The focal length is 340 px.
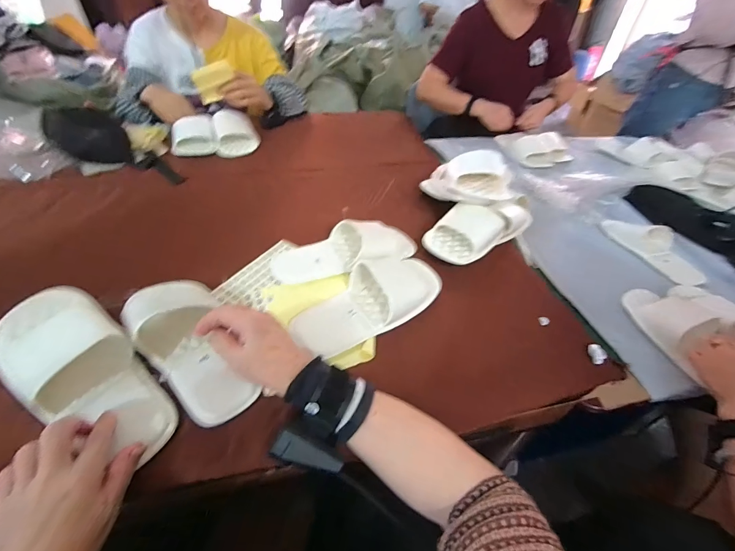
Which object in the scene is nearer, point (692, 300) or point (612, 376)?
point (612, 376)

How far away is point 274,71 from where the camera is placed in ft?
3.607

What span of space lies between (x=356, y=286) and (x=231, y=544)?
33.5 cm

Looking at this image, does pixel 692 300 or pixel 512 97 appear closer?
pixel 692 300

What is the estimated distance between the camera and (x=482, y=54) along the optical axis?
1.334 meters

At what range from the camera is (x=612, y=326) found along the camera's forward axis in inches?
28.38

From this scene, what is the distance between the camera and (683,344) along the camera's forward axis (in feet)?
1.887

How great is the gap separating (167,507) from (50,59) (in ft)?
8.747

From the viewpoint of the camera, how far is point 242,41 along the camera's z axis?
3.467 ft

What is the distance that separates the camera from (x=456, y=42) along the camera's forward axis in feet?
4.383

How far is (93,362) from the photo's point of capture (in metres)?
0.361

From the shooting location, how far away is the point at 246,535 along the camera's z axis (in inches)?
15.47

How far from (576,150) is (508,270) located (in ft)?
2.994

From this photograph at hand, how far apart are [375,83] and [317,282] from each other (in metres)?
1.732

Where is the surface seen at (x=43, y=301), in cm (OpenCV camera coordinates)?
(-36.3, 2.9, 38.6)

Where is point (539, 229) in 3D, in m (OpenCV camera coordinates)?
(0.426, -0.113, 0.850)

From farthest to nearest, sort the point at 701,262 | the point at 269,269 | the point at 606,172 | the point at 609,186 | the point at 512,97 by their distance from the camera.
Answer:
1. the point at 512,97
2. the point at 606,172
3. the point at 609,186
4. the point at 701,262
5. the point at 269,269

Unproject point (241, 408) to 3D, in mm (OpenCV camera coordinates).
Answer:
(-135, 142, 368)

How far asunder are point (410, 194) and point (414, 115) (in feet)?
3.538

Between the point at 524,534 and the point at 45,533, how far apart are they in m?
0.362

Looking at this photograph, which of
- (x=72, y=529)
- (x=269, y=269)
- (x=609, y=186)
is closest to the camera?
(x=72, y=529)

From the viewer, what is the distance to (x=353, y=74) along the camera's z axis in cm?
188.8

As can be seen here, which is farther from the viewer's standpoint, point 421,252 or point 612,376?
point 421,252
